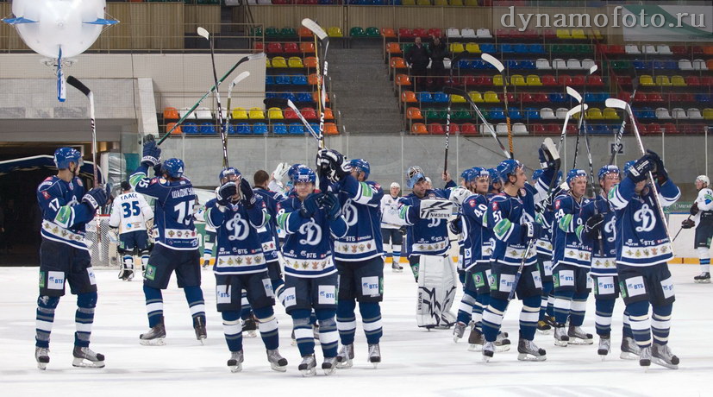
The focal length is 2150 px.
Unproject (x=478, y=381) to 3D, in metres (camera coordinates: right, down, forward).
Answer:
(0.77, 1.15, 13.59)

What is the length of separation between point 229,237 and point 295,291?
1017 mm

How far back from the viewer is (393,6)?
52031 millimetres

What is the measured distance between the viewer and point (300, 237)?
1404 cm

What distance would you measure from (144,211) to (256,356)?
1296 cm

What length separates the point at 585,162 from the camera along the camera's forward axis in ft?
123

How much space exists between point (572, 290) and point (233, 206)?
369 centimetres

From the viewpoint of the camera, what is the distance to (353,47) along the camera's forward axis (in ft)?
168

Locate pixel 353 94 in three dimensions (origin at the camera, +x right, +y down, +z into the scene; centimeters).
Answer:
(-6, -229, 4728)

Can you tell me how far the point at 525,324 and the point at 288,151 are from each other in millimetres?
21233

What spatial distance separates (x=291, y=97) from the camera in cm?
4575

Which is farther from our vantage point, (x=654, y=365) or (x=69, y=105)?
(x=69, y=105)

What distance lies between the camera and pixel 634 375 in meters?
13.9

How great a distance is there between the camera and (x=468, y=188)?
19484 millimetres

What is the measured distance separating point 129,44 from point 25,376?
3313 centimetres

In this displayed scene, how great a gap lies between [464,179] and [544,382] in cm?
593

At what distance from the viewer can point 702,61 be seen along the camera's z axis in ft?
159

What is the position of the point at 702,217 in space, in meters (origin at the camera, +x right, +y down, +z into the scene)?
(5.12, 0.27, 31.80)

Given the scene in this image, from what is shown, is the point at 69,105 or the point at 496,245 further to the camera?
the point at 69,105

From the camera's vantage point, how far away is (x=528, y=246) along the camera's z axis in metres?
15.1

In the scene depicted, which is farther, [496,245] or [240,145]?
[240,145]

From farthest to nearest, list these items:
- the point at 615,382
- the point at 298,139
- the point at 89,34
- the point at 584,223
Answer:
the point at 298,139 > the point at 89,34 > the point at 584,223 > the point at 615,382

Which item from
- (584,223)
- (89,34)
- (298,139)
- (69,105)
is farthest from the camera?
(69,105)
